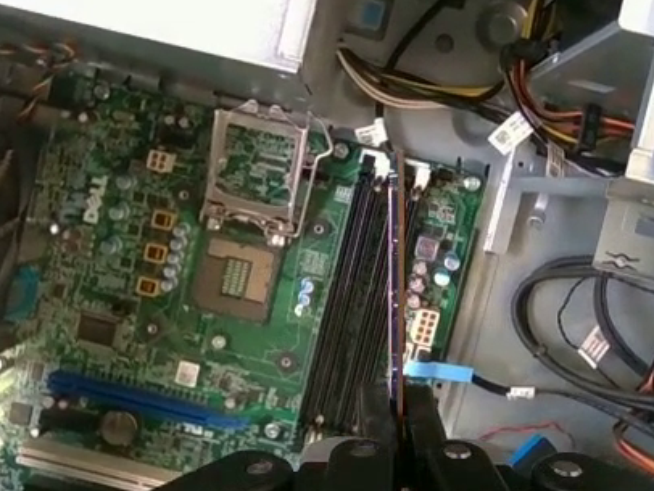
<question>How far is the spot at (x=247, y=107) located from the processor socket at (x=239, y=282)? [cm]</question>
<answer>Best guess: 9.5 cm.</answer>
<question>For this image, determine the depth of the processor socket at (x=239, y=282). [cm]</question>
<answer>Approximately 34.6 cm.</answer>
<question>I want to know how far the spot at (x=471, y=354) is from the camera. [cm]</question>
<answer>The depth is 36.0 cm.</answer>
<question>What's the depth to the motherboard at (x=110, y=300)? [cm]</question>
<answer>Somewhere near 35.2 cm.</answer>
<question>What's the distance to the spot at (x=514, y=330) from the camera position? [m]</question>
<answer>Close to 0.356 m.</answer>
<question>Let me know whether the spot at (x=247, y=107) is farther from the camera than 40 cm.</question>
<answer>No</answer>
